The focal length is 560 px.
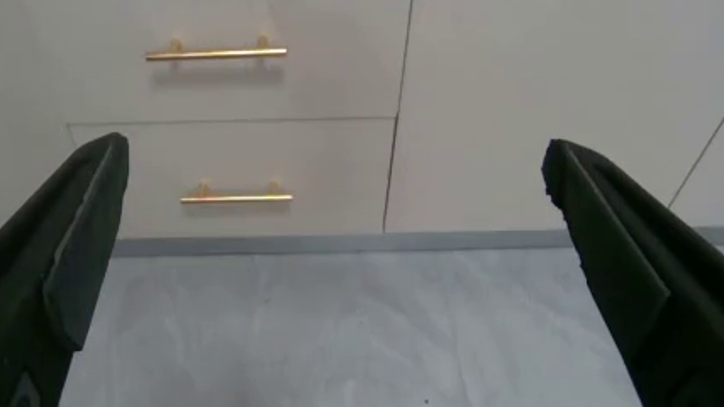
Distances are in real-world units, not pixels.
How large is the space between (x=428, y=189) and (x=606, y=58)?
0.274 m

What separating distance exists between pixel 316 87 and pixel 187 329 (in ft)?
1.398

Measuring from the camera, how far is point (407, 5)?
0.577 m

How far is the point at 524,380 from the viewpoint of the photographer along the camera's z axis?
0.814 m

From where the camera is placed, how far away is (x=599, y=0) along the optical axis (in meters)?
0.604

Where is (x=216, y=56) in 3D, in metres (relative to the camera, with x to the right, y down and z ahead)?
(-0.156, -0.157, 0.571)

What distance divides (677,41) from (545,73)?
146 millimetres

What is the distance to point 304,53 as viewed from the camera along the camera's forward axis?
602 millimetres

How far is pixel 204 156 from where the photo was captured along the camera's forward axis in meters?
0.699

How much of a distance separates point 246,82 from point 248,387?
42.5cm

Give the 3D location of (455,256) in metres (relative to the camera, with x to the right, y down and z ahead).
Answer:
(0.147, 0.085, 0.927)

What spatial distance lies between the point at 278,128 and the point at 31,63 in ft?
0.955

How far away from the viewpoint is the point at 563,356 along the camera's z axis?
0.837m

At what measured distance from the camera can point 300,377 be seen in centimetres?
78.9

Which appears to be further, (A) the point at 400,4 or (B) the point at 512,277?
(B) the point at 512,277

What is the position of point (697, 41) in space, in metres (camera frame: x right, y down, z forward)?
(0.379, -0.185, 0.662)

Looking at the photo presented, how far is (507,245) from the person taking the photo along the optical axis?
0.950 m

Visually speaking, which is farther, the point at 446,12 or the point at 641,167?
the point at 641,167

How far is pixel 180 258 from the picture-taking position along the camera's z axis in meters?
0.892

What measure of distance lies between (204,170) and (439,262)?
410 millimetres

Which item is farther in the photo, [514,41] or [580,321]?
[580,321]
